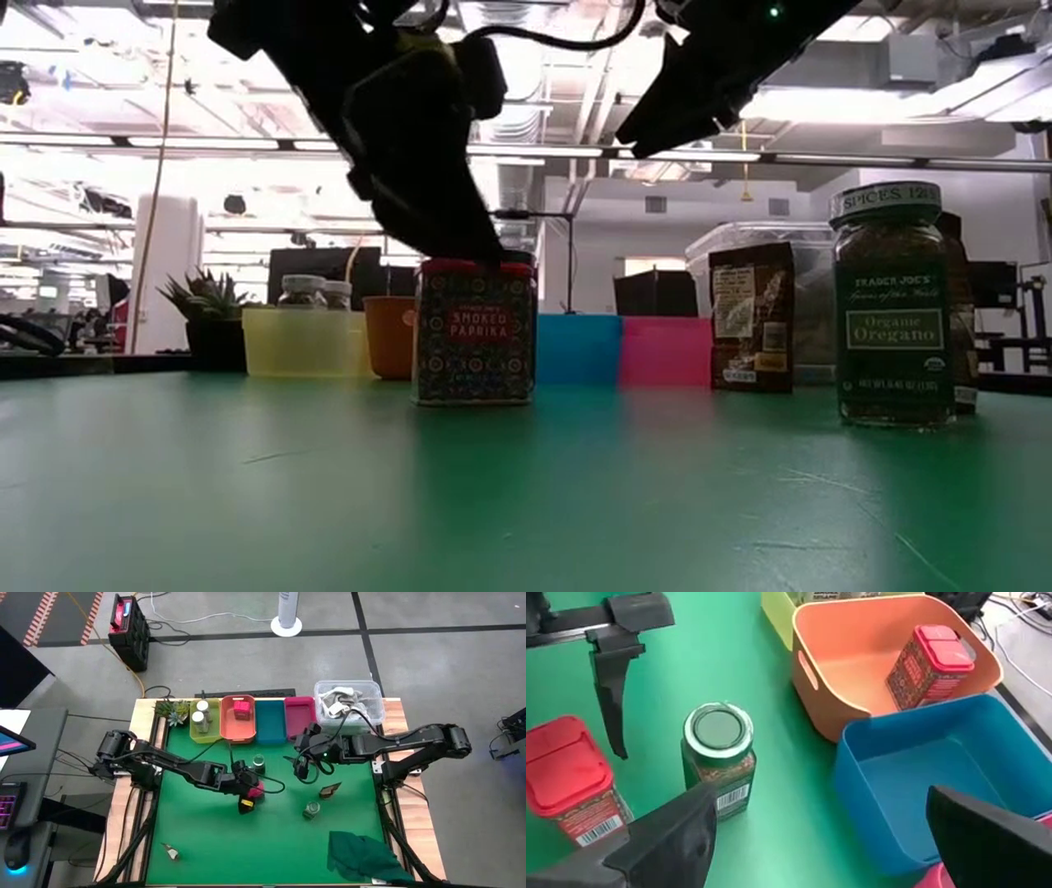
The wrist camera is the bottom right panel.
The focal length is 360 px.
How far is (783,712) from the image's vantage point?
0.39 m

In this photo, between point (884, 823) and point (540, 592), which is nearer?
point (540, 592)

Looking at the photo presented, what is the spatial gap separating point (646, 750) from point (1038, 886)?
1.054 ft

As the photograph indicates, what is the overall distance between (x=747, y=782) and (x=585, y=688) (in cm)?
21.5

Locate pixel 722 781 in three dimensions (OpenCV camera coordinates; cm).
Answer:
(-4.5, 2.8, 24.4)

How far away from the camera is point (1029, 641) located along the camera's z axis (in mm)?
2113

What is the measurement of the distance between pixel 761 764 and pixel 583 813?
16.0 cm

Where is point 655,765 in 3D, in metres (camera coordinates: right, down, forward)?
(-0.121, 0.023, 0.325)

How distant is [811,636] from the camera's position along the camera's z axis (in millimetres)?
397

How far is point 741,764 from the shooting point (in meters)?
0.24

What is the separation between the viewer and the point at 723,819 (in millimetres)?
307

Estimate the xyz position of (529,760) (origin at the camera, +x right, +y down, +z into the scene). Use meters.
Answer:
(-0.156, 0.012, 0.214)

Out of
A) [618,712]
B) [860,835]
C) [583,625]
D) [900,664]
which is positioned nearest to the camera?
[583,625]

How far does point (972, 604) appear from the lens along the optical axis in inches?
78.09

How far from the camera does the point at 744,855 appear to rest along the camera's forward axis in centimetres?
29.3

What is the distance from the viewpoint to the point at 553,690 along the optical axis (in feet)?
1.15

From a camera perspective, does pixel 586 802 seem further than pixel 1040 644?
No

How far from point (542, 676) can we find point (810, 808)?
11.70 inches

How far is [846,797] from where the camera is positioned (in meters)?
0.32

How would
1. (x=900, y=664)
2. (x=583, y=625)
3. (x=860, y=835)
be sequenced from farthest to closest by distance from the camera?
(x=900, y=664) > (x=860, y=835) > (x=583, y=625)

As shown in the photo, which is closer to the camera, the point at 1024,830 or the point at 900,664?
the point at 1024,830

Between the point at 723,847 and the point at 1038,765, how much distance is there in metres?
0.29

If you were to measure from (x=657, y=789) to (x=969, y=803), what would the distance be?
0.905 ft
